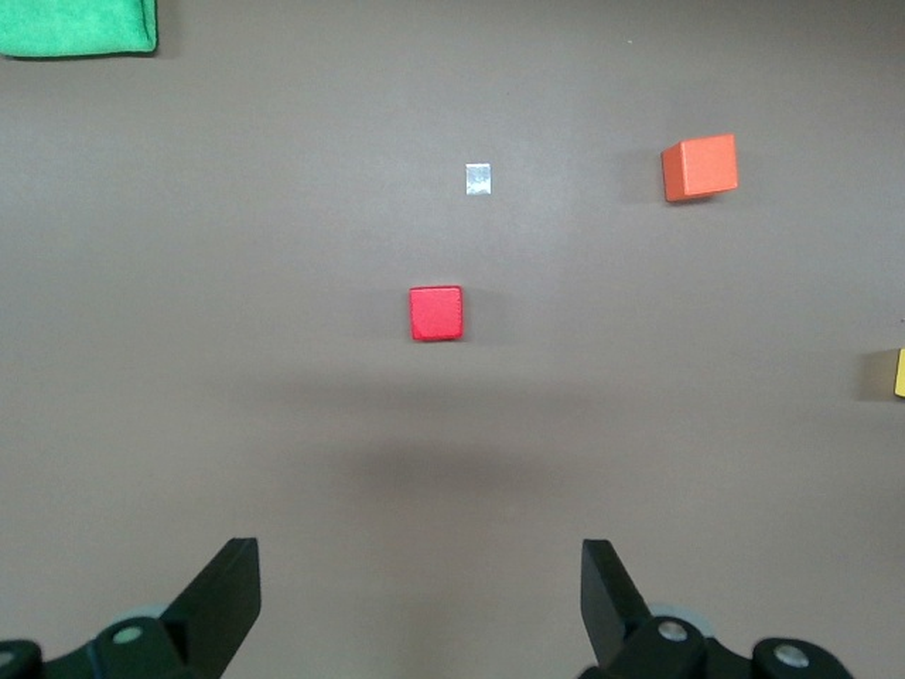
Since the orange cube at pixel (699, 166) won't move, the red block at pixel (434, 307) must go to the right in the image to meet it.
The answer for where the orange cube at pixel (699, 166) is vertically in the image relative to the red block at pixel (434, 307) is up.
